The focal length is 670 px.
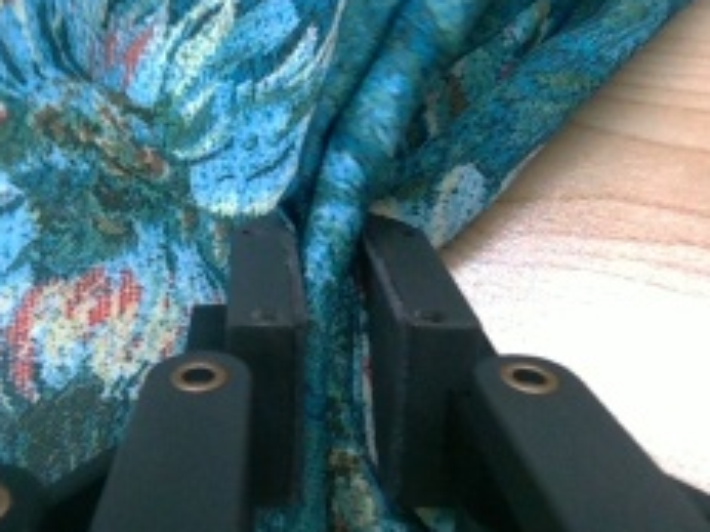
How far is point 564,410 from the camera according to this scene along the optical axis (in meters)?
0.067

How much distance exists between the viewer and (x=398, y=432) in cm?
7.9

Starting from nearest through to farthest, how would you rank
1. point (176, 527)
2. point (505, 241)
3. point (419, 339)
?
point (176, 527) < point (419, 339) < point (505, 241)

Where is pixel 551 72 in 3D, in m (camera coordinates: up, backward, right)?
(0.030, -0.106, 0.030)

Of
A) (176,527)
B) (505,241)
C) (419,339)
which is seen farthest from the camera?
(505,241)

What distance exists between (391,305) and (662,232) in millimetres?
61

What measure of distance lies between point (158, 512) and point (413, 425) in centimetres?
3.5

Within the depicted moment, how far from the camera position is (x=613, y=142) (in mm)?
126

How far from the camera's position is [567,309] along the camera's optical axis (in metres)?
0.118

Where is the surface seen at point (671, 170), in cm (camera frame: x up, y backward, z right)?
(1.7, -12.2, 5.4)

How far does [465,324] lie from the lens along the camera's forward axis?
76 mm

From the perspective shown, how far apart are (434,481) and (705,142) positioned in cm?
8.0

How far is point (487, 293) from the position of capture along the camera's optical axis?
4.74 inches

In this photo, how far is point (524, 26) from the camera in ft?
0.353

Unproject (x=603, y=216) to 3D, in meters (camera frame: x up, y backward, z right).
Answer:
(0.009, -0.121, 0.042)

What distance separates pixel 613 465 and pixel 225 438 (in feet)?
0.109

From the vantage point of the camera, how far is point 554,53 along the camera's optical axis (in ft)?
0.354

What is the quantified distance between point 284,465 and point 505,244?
5.2 centimetres

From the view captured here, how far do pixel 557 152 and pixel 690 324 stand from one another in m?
0.035

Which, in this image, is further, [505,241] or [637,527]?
[505,241]

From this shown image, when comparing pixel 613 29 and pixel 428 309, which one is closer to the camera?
pixel 428 309

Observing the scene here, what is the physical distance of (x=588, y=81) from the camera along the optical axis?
0.348 feet

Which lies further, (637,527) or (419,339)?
(419,339)
